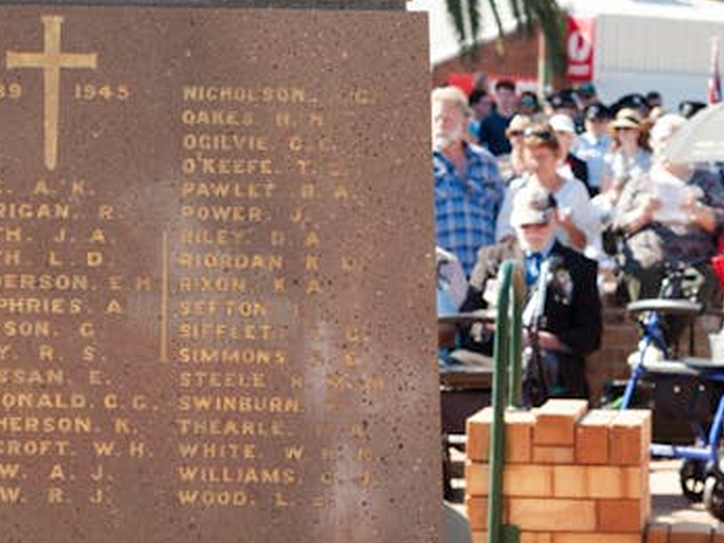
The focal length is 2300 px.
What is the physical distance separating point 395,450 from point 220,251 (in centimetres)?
54

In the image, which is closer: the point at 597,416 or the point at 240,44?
the point at 240,44

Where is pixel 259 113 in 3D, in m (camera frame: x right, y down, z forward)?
(-0.21, -0.32, 4.69)

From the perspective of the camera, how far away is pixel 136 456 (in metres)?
4.70

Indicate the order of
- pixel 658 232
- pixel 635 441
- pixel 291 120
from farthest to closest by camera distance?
1. pixel 658 232
2. pixel 635 441
3. pixel 291 120

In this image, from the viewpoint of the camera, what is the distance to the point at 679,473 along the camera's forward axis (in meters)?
11.5

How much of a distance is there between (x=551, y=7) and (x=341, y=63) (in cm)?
1871

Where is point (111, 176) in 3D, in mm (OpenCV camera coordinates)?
(-512, -194, 4712)

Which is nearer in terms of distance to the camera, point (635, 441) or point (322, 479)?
point (322, 479)

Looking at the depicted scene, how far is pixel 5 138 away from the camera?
15.5ft

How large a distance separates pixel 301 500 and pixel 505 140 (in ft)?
53.3

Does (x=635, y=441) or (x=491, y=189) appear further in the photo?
(x=491, y=189)

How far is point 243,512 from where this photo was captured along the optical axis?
470 centimetres

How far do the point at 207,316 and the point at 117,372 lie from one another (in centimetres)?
22

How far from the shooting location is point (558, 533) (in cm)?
756

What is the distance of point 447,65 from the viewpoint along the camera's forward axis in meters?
41.4

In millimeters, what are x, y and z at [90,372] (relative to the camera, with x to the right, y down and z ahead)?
(-553, 206, 4704)

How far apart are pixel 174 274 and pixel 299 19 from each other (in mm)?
579

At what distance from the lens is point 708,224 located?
13.7 metres

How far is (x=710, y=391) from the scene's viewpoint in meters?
10.6

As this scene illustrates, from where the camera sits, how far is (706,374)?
34.6 feet

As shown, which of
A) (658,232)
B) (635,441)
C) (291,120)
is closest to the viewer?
(291,120)

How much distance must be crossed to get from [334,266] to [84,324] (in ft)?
1.72
